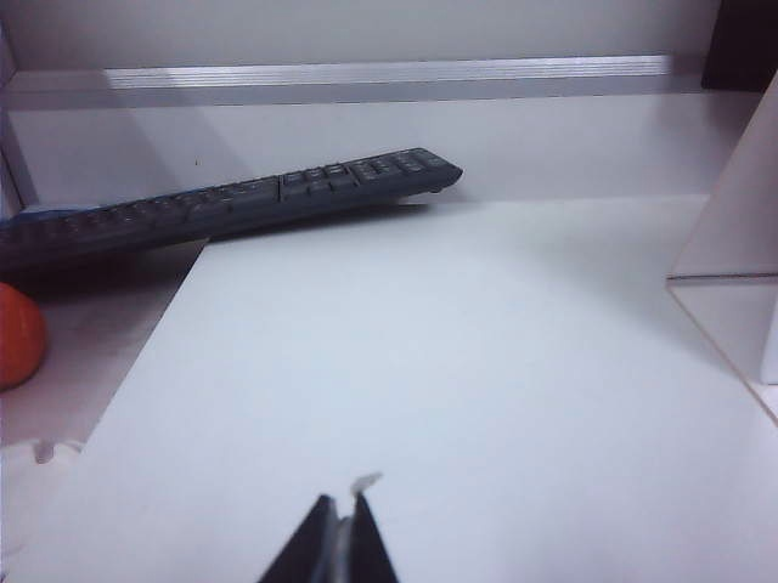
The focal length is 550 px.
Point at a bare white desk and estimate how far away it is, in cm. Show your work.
Position in the image: (427, 364)
Endpoints: (120, 389), (740, 389)
Size in pixels = 740 − 120 = 620 px
Real size ≈ 31.3 cm
Distance from the camera = focal length × real size ÷ size in pixels = 550 × 31.3 ÷ 620 = 27.8 cm
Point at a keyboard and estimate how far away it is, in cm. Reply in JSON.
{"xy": [232, 208], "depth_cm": 43.1}
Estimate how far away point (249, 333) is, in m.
0.328
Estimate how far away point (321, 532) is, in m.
0.084
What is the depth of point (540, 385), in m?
0.282
